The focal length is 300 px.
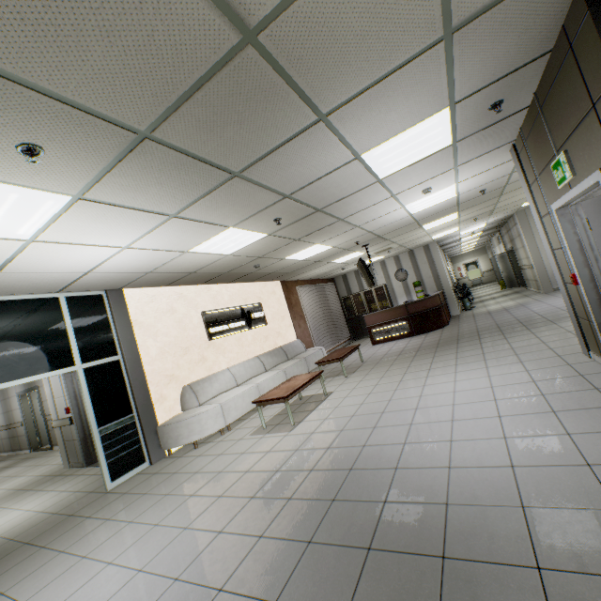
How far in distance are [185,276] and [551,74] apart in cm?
616

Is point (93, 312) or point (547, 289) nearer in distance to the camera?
point (93, 312)

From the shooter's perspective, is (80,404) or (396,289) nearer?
(80,404)

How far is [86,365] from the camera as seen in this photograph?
502 centimetres

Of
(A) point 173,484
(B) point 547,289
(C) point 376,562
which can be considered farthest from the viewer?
(B) point 547,289

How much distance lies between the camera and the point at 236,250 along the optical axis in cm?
557

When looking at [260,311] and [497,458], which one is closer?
[497,458]

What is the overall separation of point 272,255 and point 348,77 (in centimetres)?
479

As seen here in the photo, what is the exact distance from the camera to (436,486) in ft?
8.45

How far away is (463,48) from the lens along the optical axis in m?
2.25

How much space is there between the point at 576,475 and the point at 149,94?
3952 mm

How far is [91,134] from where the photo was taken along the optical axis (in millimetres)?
2014

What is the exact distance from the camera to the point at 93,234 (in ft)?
11.0

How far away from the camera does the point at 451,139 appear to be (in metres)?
3.70

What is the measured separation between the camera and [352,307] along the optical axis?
15.1m

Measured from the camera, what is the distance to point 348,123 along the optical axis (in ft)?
9.02

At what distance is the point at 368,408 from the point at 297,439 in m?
1.29

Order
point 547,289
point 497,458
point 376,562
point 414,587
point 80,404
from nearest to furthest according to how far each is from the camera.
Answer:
point 414,587 → point 376,562 → point 497,458 → point 80,404 → point 547,289

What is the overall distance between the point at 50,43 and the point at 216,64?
2.63 ft

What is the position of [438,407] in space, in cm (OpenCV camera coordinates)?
(191, 148, 417)

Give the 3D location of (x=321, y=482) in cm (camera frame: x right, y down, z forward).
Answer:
(22, 192, 318)

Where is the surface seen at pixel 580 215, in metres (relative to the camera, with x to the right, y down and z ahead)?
(3.38, -1.02, 3.62)

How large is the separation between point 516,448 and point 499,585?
145 centimetres
